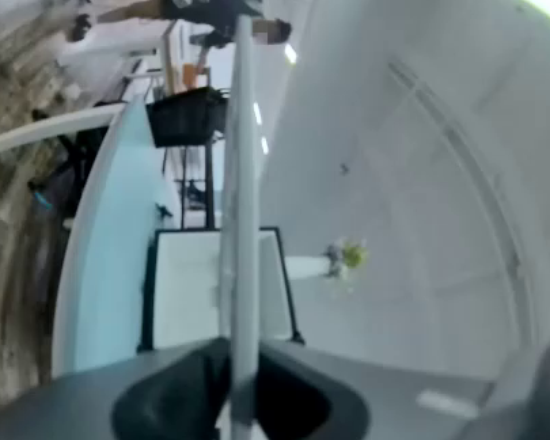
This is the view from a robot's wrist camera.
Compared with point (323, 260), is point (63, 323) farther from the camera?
nope
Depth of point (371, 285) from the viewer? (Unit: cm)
317cm
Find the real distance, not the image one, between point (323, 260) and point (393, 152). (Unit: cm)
261cm
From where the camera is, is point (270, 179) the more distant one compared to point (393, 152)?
yep
